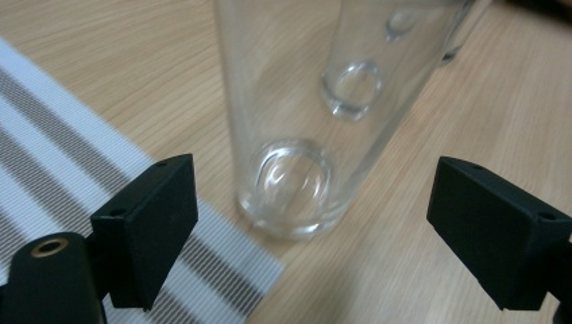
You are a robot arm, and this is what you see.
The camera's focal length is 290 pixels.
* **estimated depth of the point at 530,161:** 7.2 inches
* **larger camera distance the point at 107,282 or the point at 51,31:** the point at 51,31
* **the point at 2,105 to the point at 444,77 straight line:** 11.5 inches
